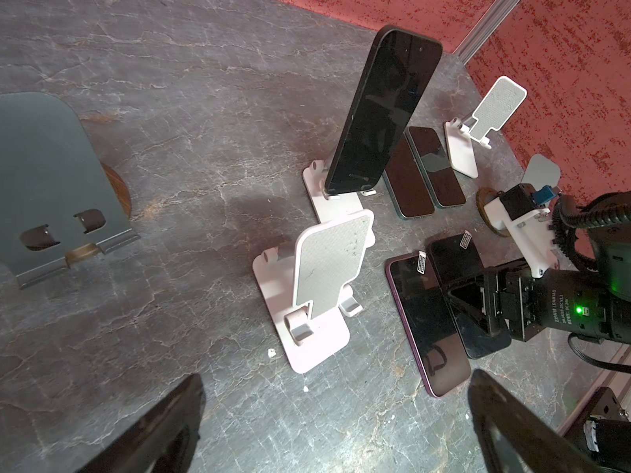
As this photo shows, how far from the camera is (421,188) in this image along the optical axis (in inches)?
15.69

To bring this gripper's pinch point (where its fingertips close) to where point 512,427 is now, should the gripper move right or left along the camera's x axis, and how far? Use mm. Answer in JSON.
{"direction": "right", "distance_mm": 46}

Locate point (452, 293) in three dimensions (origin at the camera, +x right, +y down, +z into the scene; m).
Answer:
(0.175, 0.067, 0.325)

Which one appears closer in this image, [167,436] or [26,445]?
[167,436]

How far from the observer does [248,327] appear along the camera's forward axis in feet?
0.805

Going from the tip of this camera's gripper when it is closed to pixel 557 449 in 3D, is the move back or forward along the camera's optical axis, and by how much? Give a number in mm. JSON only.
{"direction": "back", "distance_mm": 37}

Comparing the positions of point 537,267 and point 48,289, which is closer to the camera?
point 48,289

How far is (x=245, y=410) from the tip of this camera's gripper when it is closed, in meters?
0.163

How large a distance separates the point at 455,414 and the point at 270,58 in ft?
1.612

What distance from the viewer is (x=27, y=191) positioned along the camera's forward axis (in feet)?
0.584

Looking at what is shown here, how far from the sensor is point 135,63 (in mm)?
306

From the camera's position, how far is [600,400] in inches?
14.48

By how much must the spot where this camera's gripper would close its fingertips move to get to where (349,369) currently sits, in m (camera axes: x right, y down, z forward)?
(0.027, 0.073, 0.168)

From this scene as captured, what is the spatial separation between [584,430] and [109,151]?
63.4cm

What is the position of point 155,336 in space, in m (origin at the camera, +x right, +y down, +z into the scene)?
(-0.123, 0.073, 0.220)

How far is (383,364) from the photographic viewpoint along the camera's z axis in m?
0.277

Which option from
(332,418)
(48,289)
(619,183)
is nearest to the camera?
(48,289)

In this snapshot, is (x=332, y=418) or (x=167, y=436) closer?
(x=167, y=436)

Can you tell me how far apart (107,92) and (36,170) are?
14.7 centimetres

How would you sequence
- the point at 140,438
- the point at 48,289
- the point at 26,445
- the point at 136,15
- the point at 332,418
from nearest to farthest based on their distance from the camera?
the point at 140,438 → the point at 26,445 → the point at 48,289 → the point at 332,418 → the point at 136,15

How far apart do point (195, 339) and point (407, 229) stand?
11.07 inches

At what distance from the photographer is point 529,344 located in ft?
1.216

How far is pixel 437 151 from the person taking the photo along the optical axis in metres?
0.450

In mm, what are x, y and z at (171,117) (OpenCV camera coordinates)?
(-152, -119, 297)

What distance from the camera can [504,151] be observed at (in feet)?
1.879

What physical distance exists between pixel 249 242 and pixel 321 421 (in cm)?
16.8

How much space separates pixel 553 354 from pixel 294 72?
562mm
